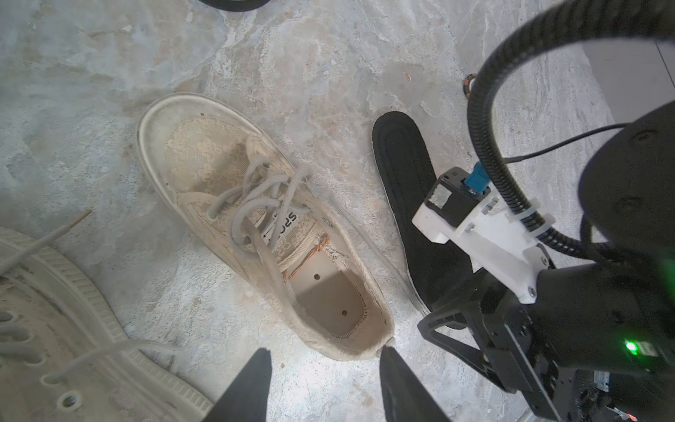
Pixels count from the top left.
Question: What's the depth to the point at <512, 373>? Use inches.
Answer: Roughly 5.8 in.

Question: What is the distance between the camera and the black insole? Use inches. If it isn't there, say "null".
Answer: 10.3 in or so.

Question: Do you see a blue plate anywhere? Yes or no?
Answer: No

